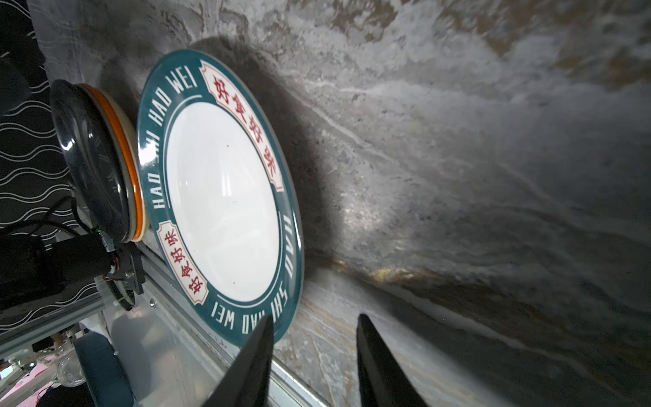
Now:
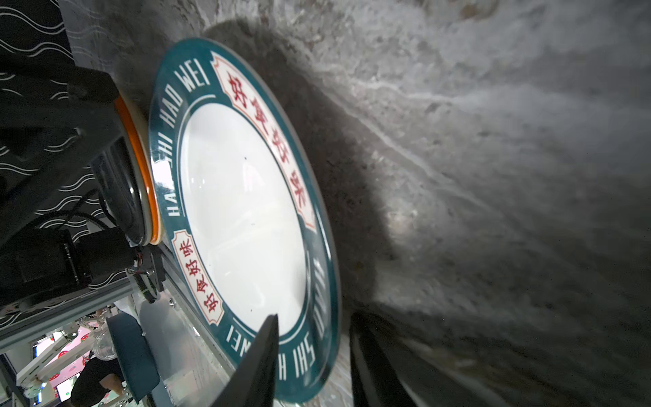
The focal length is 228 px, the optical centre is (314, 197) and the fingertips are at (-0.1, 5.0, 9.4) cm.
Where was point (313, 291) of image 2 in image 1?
[284, 244]
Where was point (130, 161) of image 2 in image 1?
[117, 157]
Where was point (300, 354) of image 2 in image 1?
[276, 302]
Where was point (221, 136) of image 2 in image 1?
[206, 129]
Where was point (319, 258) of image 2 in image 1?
[287, 214]
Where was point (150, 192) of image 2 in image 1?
[136, 187]
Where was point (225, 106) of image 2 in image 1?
[211, 103]
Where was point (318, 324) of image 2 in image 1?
[289, 267]
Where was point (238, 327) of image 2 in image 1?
[222, 301]
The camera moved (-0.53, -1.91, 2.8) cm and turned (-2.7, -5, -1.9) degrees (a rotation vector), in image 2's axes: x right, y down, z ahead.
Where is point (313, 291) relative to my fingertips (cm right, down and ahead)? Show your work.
Same point in image 1: (284, 244)
Lens distortion: small
Corrected for the turn = (284, 244) rotated by (2.7, 5, 1.9) degrees = (303, 232)
Shift in y = 232 - 291 = -59 px
Pixels from centre = 232 - 197 = 35 px
Depth = (focal length * move down - pixels from centre * move ahead) / shift = (228 * (-1.91) - 35 * 2.8) / (-59) = (-435.48 - 98) / (-59) = -533.48 / (-59) = 9.0 cm
Right of the camera ~ 0.0 cm
Down from the camera ~ 3.5 cm
Offset = (right, down, depth) - fingertips = (0.0, 3.5, 9.0) - (-0.1, 5.0, 9.4) = (0.1, -1.5, -0.4) cm
Between the fingers? maybe
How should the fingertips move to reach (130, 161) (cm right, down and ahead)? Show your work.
Same point in image 1: (117, 157)
Lens distortion: small
Corrected for the turn = (117, 157) rotated by (2.7, 5, 1.9) degrees = (149, 143)
Shift in x = 149 - 130 = 19 px
Pixels from centre = 149 - 314 = -165 px
Depth = (focal length * move right - pixels from centre * move ahead) / shift = (228 * (-0.53) - (-165) * 2.8) / 19 = (-120.84 - (-462)) / 19 = 341.16 / 19 = 18.0 cm
Right of the camera ~ -14.5 cm
Down from the camera ~ -2.6 cm
Offset = (right, down, depth) - fingertips = (-14.5, -2.6, 18.0) - (-0.1, 5.0, 9.4) = (-14.4, -7.6, 8.6) cm
Between the fingers? no
